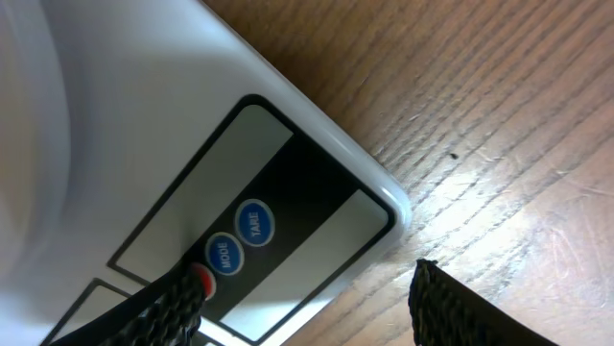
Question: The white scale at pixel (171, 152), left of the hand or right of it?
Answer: left

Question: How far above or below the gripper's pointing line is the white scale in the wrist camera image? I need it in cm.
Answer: 4.2 up

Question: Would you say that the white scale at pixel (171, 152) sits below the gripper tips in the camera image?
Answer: no

